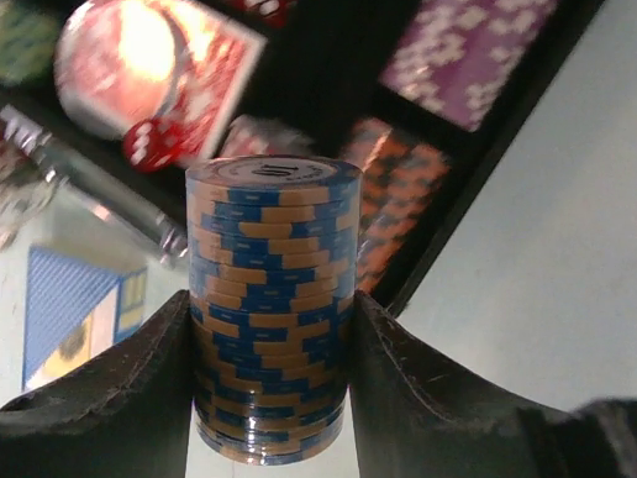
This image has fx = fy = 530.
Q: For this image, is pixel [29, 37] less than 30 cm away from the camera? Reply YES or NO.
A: YES
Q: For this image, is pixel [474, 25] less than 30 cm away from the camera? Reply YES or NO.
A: YES
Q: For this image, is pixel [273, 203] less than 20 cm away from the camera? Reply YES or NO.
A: YES
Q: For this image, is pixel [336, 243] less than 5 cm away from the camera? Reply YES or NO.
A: NO
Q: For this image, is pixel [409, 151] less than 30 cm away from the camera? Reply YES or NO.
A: YES
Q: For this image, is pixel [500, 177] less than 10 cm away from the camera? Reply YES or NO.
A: NO
